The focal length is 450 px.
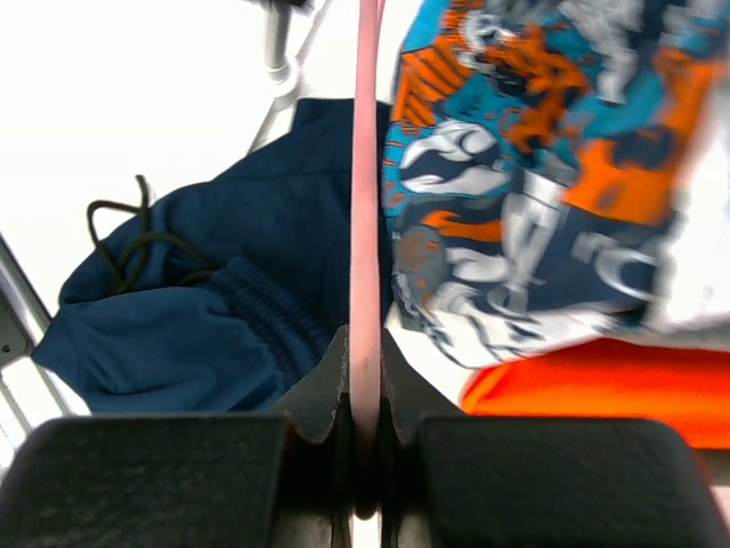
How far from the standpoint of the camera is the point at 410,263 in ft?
0.824

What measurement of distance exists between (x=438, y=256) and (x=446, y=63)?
201 millimetres

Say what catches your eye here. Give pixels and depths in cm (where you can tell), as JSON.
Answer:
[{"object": "dark drawstring", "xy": [126, 235], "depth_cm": 36.9}, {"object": "hanger", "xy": [365, 206]}]

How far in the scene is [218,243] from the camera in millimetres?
383

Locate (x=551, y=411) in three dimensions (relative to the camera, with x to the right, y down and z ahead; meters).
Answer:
(0.145, 0.105, 0.353)

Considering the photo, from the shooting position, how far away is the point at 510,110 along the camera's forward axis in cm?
30.9

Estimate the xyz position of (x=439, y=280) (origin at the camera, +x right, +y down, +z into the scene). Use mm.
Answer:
(34, 1, 215)

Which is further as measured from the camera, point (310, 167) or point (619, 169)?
point (310, 167)

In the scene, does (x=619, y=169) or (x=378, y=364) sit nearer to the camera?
(x=378, y=364)

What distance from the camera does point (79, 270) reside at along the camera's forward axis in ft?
1.145

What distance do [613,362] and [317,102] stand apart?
1.157ft

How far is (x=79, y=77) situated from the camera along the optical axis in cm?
40.7

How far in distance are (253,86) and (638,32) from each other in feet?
1.200

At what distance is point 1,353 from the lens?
35.7 centimetres

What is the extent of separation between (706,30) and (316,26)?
0.413 metres

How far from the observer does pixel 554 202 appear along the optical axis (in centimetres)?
16.0

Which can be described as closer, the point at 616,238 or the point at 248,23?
the point at 616,238

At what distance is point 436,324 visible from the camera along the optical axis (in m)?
0.222
